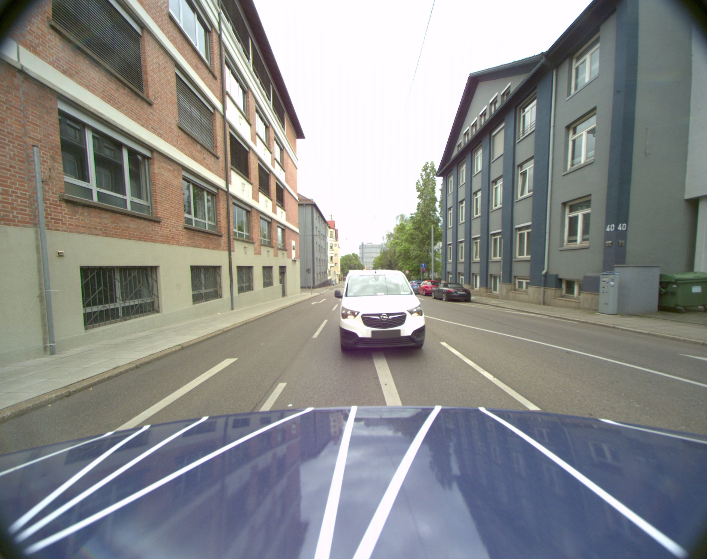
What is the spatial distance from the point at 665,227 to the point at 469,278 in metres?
13.1

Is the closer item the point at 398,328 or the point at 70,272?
the point at 398,328

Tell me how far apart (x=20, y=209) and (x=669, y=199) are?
64.6 ft

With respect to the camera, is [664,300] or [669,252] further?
[669,252]

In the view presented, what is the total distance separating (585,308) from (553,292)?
6.47 feet

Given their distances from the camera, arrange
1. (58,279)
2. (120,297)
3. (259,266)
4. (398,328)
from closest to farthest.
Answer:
(398,328)
(58,279)
(120,297)
(259,266)

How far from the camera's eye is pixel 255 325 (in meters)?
10.1

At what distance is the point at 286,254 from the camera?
23.2 metres

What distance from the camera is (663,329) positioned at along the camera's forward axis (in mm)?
7787

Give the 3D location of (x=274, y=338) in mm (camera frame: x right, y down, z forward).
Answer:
(-2475, 1710, 7615)

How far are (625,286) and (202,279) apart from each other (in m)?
17.0

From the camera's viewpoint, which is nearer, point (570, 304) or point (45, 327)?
point (45, 327)

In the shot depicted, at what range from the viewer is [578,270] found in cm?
1163

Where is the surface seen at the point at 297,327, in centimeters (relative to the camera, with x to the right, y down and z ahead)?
(-214, 167, 931)

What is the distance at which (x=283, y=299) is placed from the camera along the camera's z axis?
21.3 meters

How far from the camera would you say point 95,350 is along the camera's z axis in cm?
603

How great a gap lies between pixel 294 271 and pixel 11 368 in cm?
2176

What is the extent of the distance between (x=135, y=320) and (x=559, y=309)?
17615mm

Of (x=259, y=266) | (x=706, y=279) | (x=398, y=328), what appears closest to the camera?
(x=398, y=328)

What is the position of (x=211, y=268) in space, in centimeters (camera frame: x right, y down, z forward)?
(-650, -62, 1126)

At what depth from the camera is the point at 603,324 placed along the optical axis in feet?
29.0

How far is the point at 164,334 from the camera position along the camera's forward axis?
7.82m

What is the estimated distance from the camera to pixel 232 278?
1292 centimetres
